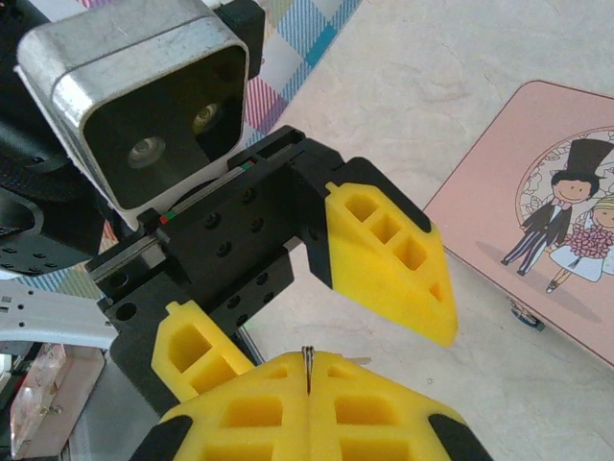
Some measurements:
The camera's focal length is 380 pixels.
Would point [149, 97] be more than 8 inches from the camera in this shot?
no

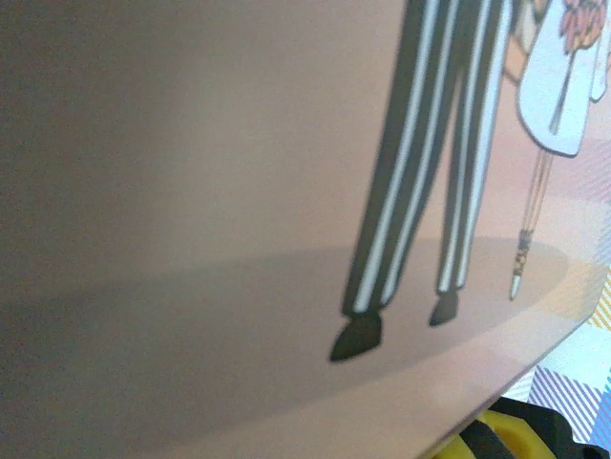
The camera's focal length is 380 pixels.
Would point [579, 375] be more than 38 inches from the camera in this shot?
no

